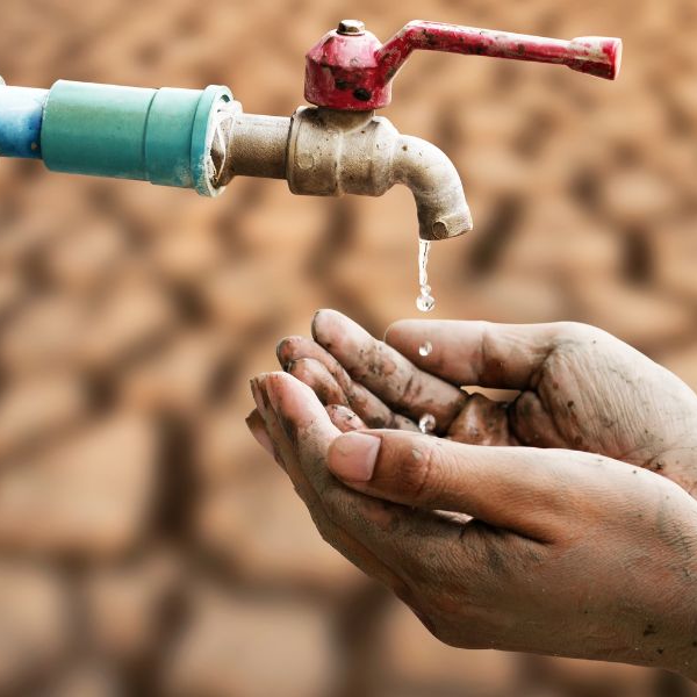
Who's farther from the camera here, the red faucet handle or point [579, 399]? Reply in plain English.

Point [579, 399] is further.

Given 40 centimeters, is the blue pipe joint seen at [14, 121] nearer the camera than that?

no

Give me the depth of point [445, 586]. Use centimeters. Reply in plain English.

58.7 centimeters, roughly.

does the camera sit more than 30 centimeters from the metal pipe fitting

yes

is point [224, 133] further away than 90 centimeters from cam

no

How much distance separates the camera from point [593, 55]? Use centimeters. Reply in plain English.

That's 54.1 centimeters.

